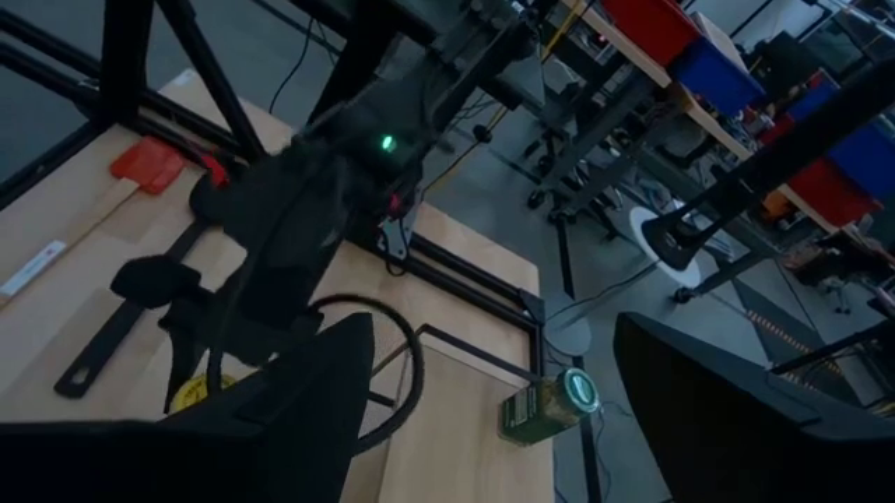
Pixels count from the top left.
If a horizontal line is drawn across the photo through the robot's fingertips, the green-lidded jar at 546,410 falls below it.
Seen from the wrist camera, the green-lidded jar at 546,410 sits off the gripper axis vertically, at 9.4 inches down.
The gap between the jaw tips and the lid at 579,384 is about 14.2 inches.
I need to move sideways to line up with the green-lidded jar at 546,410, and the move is 3.1 inches right.
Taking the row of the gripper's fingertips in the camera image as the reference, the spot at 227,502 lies below it.
